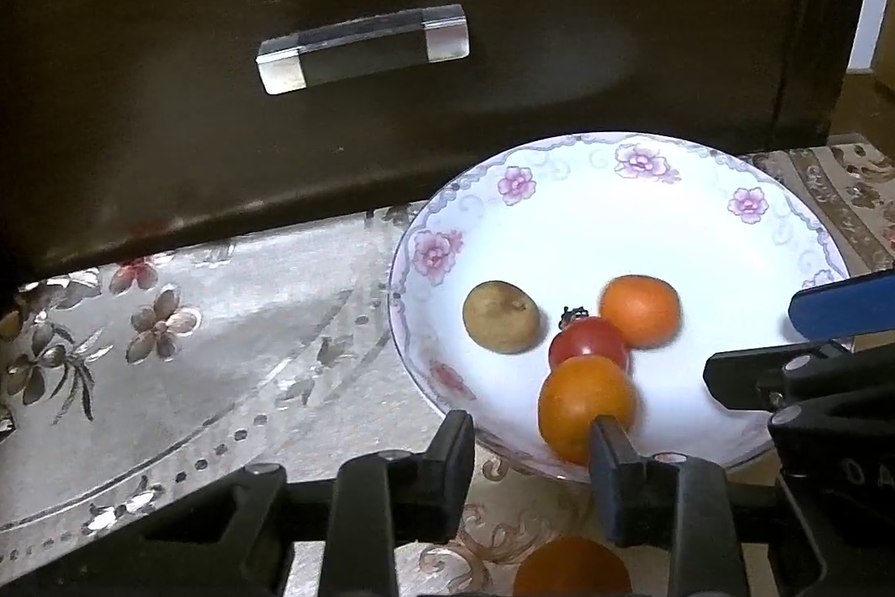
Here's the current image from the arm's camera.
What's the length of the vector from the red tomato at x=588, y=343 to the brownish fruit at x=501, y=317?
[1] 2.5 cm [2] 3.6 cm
[2]
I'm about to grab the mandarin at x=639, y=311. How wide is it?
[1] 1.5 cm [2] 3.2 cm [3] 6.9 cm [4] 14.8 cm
[2]
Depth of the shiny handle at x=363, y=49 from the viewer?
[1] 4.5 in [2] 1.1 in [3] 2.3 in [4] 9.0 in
[4]
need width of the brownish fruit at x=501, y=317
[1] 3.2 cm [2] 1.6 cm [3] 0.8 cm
[1]
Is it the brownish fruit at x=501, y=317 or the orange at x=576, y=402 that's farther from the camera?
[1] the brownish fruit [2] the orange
[1]
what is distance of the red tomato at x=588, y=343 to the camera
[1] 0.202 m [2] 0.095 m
[1]
